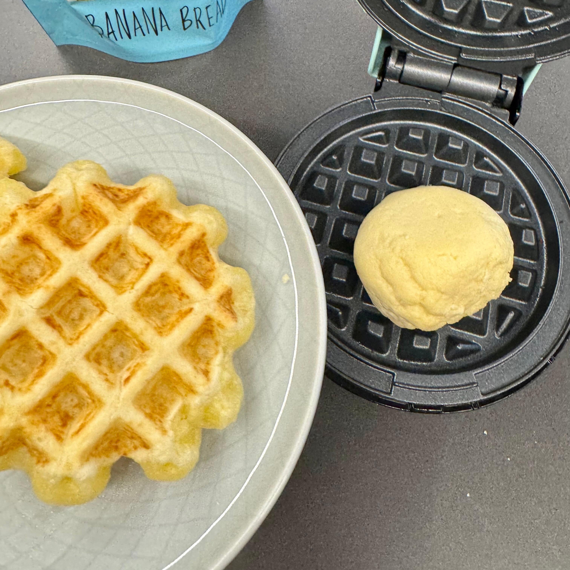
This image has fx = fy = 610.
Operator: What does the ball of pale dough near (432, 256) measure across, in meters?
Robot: I'd say 0.062 meters.
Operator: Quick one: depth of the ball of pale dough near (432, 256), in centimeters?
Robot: I'd say 23.6 centimeters.
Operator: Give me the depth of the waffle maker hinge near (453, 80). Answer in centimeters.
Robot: The depth is 24.2 centimeters.
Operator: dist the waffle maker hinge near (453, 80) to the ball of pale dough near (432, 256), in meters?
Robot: Just about 0.071 meters.
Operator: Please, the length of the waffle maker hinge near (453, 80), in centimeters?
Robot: I'd put the waffle maker hinge near (453, 80) at 5.7 centimeters.
